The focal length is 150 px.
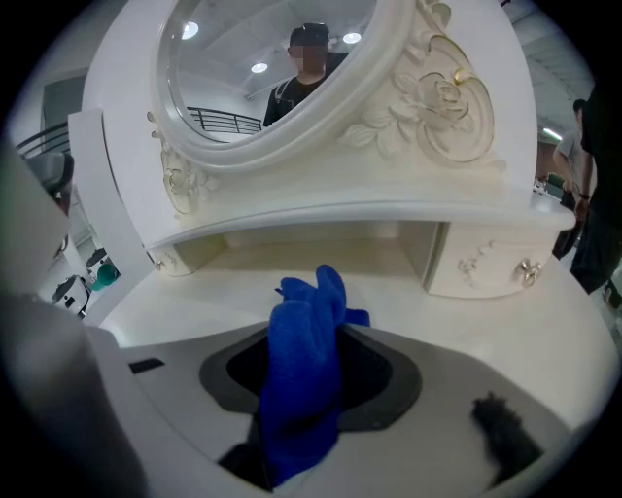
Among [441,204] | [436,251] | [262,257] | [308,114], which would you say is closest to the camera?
[441,204]

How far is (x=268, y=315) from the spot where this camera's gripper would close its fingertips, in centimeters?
5.2

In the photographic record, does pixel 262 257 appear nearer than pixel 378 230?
No

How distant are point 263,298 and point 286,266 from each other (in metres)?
0.057

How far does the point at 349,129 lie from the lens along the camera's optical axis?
0.487ft

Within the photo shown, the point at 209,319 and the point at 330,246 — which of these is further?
the point at 330,246

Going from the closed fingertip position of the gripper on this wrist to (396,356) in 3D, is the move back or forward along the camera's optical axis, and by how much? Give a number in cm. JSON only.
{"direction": "back", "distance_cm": 5.5}

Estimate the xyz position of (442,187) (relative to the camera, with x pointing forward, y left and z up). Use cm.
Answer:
(14.3, -16.8, 8.2)

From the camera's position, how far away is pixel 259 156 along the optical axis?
0.184 m

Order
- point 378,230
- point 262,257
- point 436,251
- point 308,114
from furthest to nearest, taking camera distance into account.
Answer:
1. point 262,257
2. point 378,230
3. point 308,114
4. point 436,251

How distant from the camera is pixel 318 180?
19.6 centimetres

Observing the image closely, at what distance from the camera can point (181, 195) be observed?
0.881ft

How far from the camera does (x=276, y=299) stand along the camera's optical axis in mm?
157

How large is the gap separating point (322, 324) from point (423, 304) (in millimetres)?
98

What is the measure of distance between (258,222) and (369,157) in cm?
15.8

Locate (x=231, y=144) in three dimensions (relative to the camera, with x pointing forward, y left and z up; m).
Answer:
(0.184, 0.127, 0.167)

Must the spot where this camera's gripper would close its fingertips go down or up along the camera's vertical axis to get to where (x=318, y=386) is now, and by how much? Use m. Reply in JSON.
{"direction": "down", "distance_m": 0.022}

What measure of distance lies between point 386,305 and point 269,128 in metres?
0.252

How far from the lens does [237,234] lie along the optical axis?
29.5 cm

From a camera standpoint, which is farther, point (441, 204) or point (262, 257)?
point (262, 257)

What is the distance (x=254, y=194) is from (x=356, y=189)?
0.169 metres

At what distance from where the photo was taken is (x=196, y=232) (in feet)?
0.523

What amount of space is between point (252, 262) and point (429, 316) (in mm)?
247

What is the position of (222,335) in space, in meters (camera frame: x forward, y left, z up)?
(0.066, 0.049, -0.046)

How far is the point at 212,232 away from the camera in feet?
0.496

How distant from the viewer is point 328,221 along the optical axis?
101 mm

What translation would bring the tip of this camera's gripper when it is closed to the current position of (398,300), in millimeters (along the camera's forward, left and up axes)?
(15, -88, 7)
